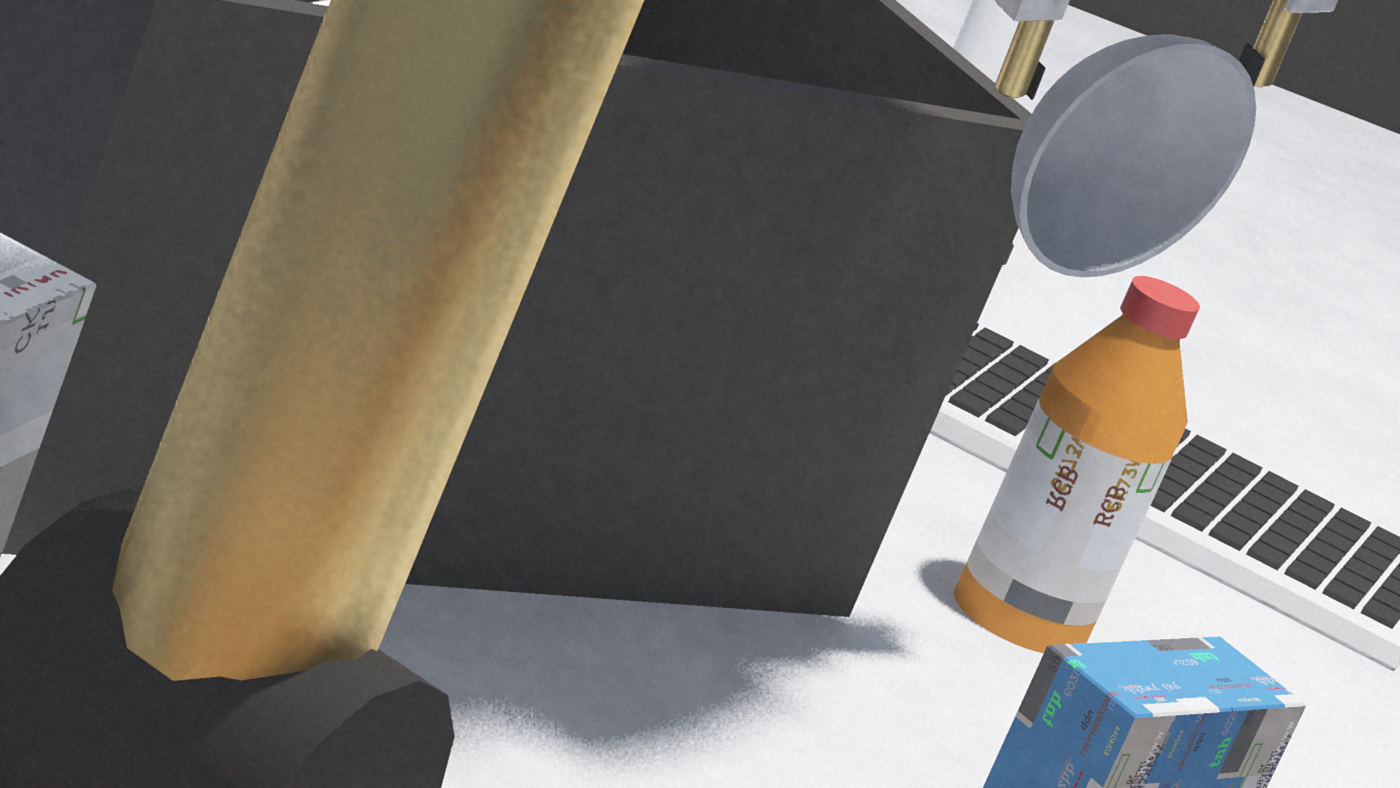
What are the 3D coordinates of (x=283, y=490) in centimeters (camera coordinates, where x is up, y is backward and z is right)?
(-2.7, -124.3, -11.6)

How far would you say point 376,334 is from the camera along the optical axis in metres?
1.226

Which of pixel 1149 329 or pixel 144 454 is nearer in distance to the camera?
pixel 144 454

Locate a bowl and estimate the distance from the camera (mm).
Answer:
(1130, 152), 1722 mm

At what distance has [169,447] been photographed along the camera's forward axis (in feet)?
4.152

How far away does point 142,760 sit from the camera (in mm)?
1260

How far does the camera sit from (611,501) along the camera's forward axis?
5.625ft

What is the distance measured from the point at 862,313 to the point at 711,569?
120mm

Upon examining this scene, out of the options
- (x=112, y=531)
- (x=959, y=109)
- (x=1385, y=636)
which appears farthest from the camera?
(x=1385, y=636)

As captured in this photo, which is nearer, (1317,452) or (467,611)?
(467,611)

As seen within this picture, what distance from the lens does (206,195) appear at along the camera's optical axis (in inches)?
60.94

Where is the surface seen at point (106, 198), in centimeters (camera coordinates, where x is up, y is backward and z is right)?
(6.7, -152.8, -20.3)

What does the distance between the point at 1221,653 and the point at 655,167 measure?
13.35 inches

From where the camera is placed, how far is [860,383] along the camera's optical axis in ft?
5.735

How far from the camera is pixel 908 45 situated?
1795 millimetres

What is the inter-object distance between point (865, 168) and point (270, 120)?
0.258m

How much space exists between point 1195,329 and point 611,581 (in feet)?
2.150

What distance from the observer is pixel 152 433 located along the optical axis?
5.211ft
